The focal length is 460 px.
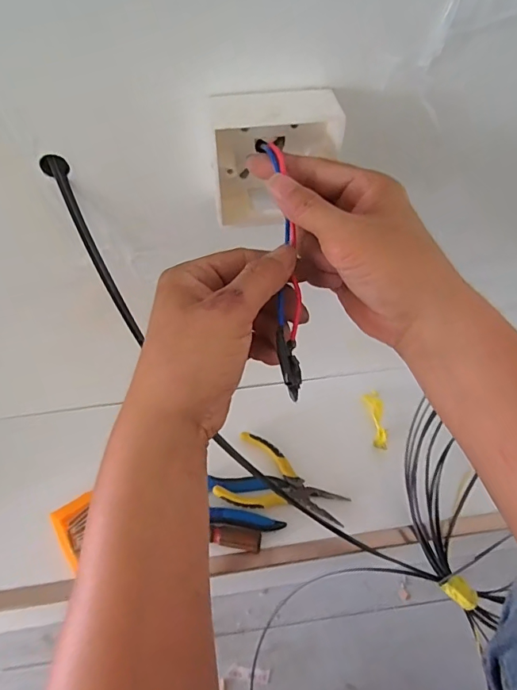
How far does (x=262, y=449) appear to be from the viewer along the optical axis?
577mm

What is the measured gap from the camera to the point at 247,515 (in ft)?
1.767

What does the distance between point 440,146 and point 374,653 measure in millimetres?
647

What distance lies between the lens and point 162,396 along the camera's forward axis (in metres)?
0.242

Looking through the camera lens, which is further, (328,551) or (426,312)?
(328,551)

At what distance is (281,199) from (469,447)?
196mm

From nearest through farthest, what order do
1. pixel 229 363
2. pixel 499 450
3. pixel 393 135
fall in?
1. pixel 229 363
2. pixel 499 450
3. pixel 393 135

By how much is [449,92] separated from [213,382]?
0.268 m

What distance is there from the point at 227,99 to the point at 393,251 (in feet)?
0.496

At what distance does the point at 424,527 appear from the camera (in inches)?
20.56

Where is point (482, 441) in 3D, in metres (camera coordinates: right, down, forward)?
(0.137, 0.059, 0.279)

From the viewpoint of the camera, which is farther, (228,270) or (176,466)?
(228,270)

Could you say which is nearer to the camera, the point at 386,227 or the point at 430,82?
the point at 386,227

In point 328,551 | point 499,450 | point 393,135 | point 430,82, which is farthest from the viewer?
point 328,551

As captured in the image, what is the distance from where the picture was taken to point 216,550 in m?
0.510

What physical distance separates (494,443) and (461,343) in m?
0.066

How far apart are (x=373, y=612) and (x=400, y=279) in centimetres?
58.9

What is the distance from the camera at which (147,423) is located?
0.786 ft

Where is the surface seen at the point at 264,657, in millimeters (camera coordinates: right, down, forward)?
(8, 427, 625)

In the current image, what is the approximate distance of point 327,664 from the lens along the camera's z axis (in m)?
0.628

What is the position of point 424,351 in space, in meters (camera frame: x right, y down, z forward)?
(0.102, 0.004, 0.280)

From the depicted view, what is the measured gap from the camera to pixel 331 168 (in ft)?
0.942

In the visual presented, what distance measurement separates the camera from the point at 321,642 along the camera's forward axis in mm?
643
